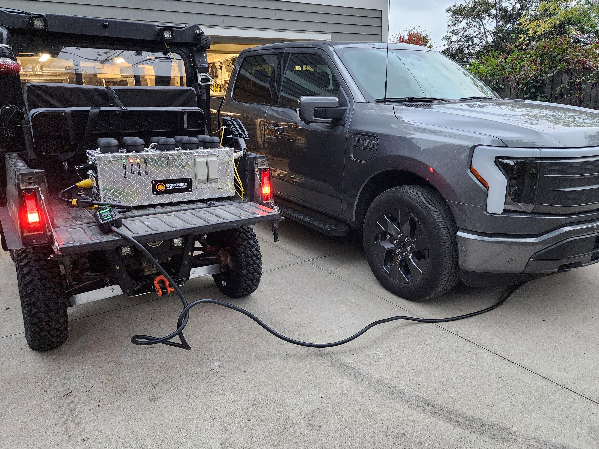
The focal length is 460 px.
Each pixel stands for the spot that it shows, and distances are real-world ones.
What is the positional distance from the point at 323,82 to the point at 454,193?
1850mm

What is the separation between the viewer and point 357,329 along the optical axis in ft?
10.5

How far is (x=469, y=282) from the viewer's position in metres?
3.18

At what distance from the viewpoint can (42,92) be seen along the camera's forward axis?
3355mm

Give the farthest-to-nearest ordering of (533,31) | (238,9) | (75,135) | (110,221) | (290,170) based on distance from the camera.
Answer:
(533,31) → (238,9) → (290,170) → (75,135) → (110,221)

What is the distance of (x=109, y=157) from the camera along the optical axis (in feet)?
9.14

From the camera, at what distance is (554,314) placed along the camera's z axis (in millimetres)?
3344

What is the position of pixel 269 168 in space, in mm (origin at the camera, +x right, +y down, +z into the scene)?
(-211, -394, 3265)

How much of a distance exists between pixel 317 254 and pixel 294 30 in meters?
4.92

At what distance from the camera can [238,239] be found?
11.0ft

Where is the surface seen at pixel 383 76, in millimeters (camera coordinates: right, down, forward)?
(752, -1316, 4129)

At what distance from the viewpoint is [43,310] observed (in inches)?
107

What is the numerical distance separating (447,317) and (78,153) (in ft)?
9.43

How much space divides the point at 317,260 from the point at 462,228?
171 centimetres

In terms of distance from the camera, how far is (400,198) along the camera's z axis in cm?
342

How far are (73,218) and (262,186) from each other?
3.96 ft

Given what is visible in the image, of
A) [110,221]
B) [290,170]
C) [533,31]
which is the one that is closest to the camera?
[110,221]

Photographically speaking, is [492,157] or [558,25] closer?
[492,157]

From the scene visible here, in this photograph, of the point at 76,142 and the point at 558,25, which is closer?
the point at 76,142

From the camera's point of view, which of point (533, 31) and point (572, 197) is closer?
point (572, 197)

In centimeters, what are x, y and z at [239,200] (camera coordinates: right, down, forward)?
(-43, -17, 336)

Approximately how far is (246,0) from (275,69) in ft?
10.4

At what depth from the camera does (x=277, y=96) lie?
489cm
